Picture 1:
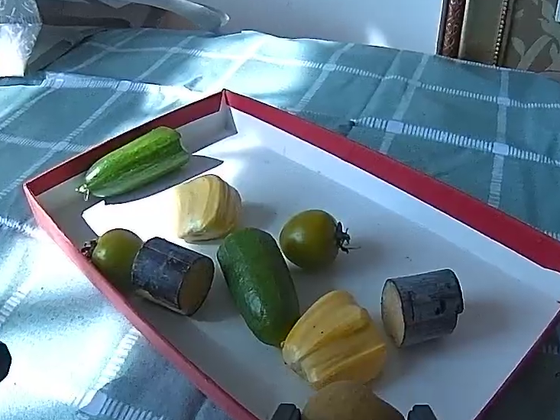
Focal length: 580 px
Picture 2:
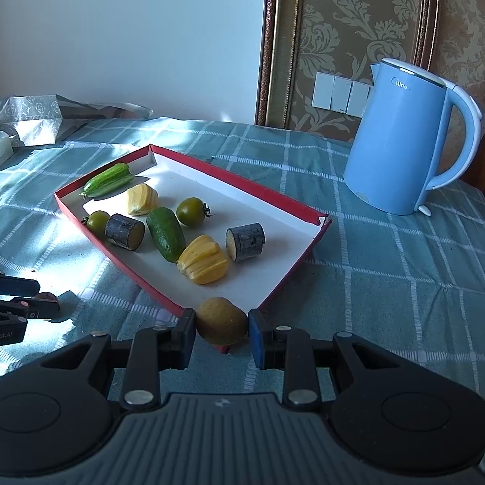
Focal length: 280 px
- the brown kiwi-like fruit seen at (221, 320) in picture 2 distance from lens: 132mm.
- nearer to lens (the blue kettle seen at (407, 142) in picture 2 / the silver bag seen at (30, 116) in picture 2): The blue kettle.
